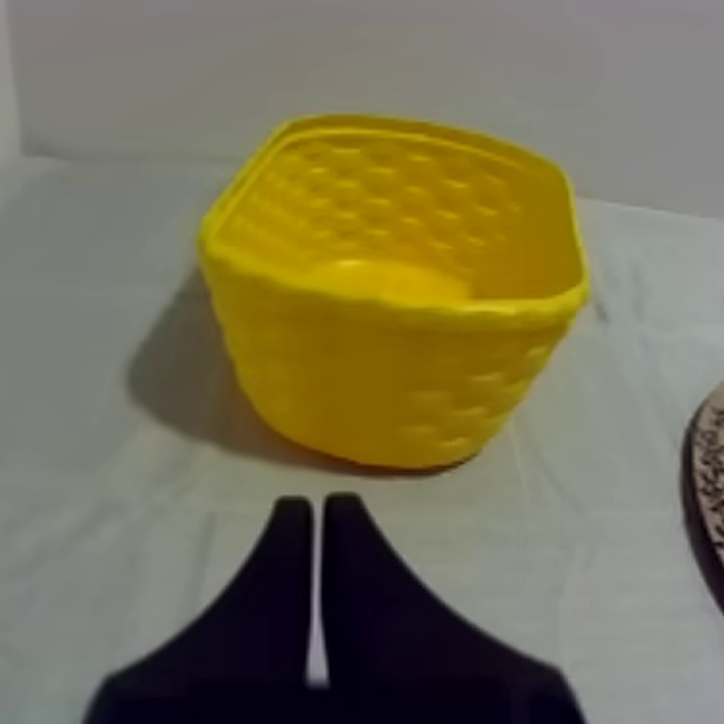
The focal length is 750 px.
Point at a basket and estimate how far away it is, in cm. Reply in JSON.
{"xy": [395, 264], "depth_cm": 54.2}
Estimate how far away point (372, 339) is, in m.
0.323
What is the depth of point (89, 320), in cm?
48.9
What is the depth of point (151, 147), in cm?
69.1
